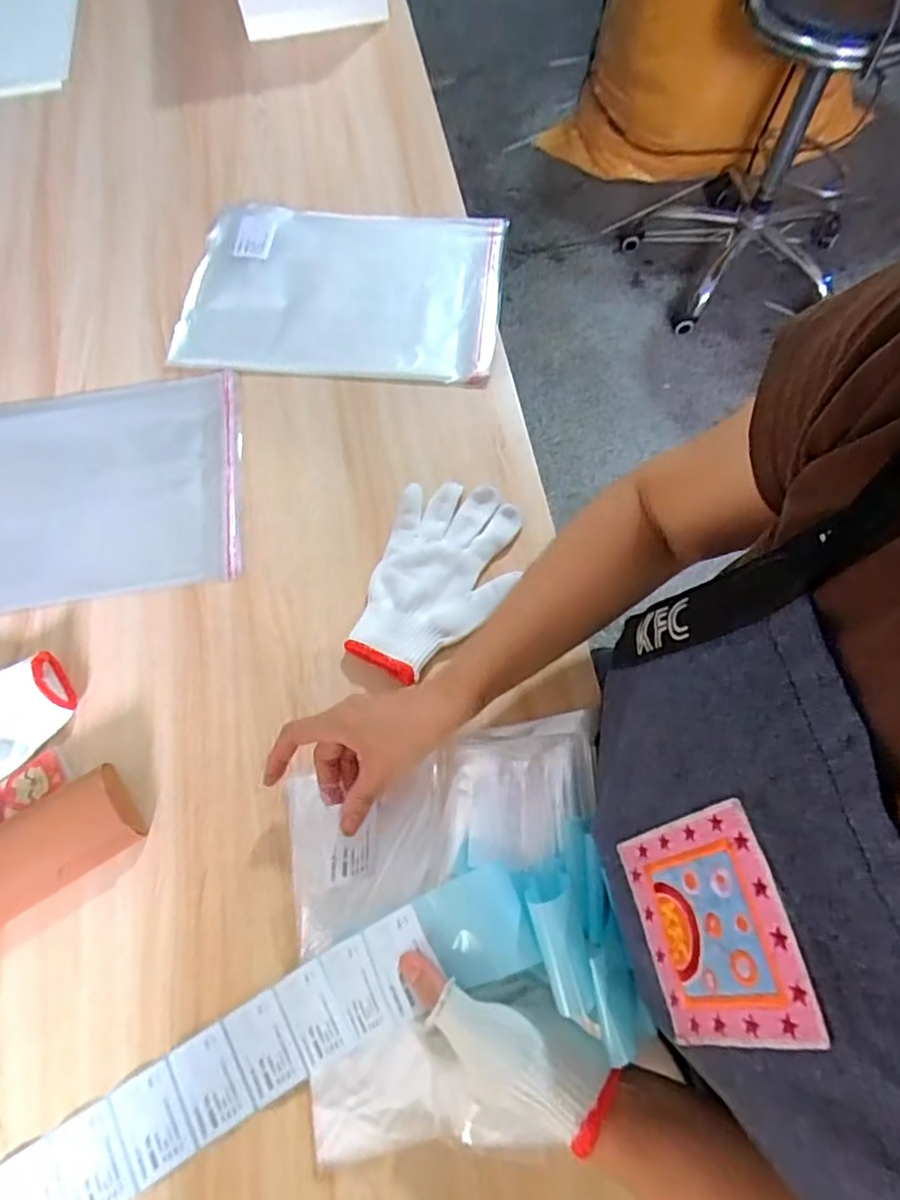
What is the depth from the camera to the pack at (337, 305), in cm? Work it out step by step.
Edges: (189, 284), (500, 305)
True size across the view ~ 34.3 cm
Size in the image = sqrt((500 - 189)**2 + (305 - 284)**2) = 312 px
Focal length ~ 620 px
Distance from the camera = focal length * true size / size in the image = 620 * 34.3 / 312 = 68.2 cm
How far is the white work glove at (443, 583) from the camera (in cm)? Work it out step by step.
Edges: (481, 486), (404, 685)
True size across the view ~ 19.0 cm
Size in the image = sqrt((481 - 404)**2 + (685 - 486)**2) = 213 px
Distance from the camera = focal length * true size / size in the image = 620 * 19.0 / 213 = 55.3 cm
